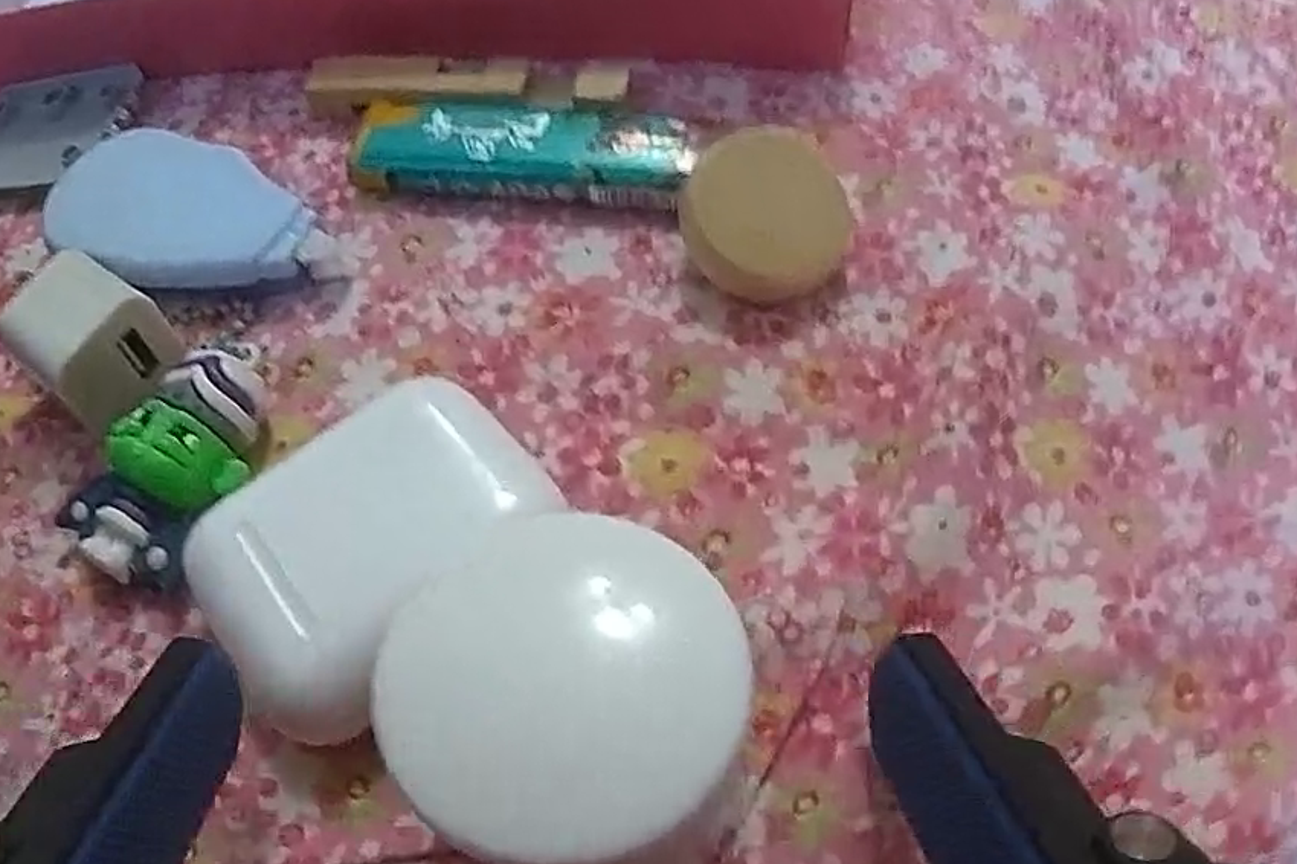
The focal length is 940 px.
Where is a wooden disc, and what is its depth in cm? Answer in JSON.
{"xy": [765, 212], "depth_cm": 16.2}
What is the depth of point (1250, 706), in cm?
10.9
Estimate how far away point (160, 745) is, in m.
0.086
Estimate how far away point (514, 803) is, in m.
0.087
